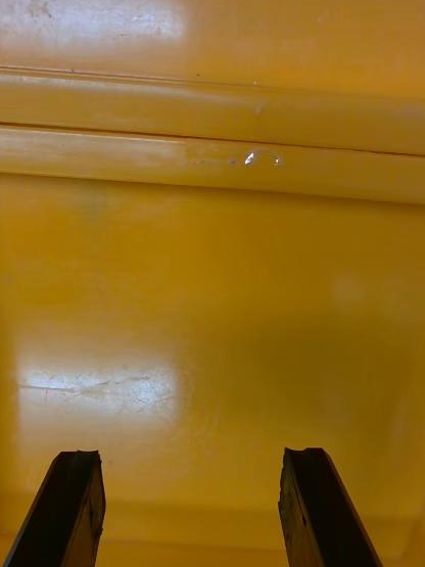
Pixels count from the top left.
Point (135, 140) further away than point (176, 217)?
(A) No
(B) Yes
Answer: (A) No
Point (65, 425) — depth?
(A) 424 millimetres
(B) 248 millimetres
Answer: (B) 248 millimetres
How far is point (423, 445) away from point (382, 486)?
(A) 81 millimetres
(B) 40 millimetres
Answer: (B) 40 millimetres
Camera-to-point (180, 291) range?
(A) 215 millimetres
(B) 341 millimetres
Answer: (A) 215 millimetres
How far are point (117, 88) and point (65, 425) from each other?
(A) 205 millimetres
(B) 114 millimetres
(C) 63 millimetres
Answer: (A) 205 millimetres
How far away from the viewer does point (382, 486) sit?
(A) 63 millimetres
(B) 30 millimetres
(C) 131 millimetres
(D) 272 millimetres
Answer: (D) 272 millimetres
Find which of point (423, 445) and point (117, 88) lies farther from the camera.
(A) point (423, 445)
(B) point (117, 88)
Answer: (A) point (423, 445)
